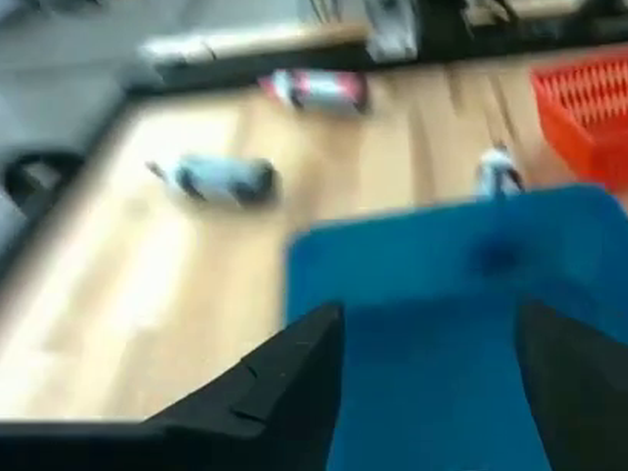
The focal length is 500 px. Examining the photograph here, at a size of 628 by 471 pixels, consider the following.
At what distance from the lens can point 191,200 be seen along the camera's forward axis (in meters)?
0.453

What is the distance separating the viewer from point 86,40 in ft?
10.897

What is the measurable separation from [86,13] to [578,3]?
3926mm

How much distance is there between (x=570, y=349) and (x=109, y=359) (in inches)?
12.80

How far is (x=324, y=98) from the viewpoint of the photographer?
1.617 ft

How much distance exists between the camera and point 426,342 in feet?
0.961

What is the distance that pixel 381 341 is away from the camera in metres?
0.301

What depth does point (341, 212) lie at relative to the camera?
397 mm

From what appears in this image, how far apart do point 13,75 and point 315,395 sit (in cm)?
362.9

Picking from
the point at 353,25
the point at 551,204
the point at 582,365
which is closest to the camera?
the point at 582,365

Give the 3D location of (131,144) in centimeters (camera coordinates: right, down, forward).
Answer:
(-18.6, -9.4, 54.7)

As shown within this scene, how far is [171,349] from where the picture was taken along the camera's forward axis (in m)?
0.340

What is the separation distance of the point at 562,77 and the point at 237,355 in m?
0.331

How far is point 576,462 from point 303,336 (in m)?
0.049

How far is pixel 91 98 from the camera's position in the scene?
8.889ft

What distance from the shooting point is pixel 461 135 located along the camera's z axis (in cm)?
43.5

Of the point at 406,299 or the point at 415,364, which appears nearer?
the point at 415,364

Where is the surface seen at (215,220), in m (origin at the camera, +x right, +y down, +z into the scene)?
(-0.079, -0.013, 0.426)

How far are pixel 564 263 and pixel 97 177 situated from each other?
0.430 m

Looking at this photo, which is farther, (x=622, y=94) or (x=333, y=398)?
(x=622, y=94)

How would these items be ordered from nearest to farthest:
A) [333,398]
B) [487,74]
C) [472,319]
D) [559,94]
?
[333,398], [472,319], [559,94], [487,74]

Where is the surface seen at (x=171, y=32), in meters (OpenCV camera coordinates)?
(-0.849, -1.228, 3.144)

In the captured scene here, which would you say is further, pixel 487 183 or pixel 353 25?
pixel 353 25
